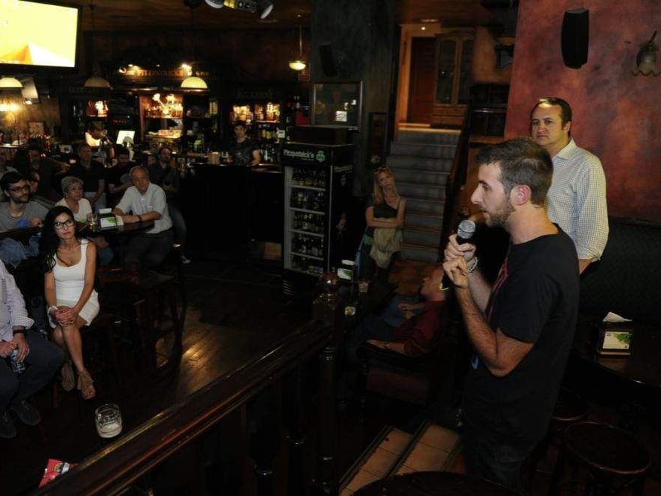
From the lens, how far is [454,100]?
11.4 meters

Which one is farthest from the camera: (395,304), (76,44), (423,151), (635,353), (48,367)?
(423,151)

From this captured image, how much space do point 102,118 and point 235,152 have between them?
694 cm

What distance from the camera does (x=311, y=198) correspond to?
20.7ft

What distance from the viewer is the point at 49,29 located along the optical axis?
213 inches

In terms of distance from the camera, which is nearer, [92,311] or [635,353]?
[635,353]

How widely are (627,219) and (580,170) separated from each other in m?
1.29

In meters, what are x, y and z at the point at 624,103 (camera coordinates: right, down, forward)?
(2.13, -1.05, 3.67)

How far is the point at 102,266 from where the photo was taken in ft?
15.7

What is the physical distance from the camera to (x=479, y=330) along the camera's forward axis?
5.74ft

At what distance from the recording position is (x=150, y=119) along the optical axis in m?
12.3

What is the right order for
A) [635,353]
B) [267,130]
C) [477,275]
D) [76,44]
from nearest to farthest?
[477,275], [635,353], [76,44], [267,130]

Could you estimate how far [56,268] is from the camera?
145 inches

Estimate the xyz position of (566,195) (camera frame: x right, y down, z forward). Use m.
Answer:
(1.36, -0.30, 2.93)

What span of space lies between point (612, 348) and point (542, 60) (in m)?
2.35

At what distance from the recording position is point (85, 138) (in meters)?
12.5

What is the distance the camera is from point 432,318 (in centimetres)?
329

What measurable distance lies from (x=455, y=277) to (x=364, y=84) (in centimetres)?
572

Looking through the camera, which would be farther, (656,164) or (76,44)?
(76,44)

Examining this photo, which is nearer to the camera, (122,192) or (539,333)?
(539,333)

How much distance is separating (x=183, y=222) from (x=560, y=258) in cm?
606

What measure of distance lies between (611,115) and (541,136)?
1.26m

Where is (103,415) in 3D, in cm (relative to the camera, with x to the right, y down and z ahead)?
(-102, 75, 224)
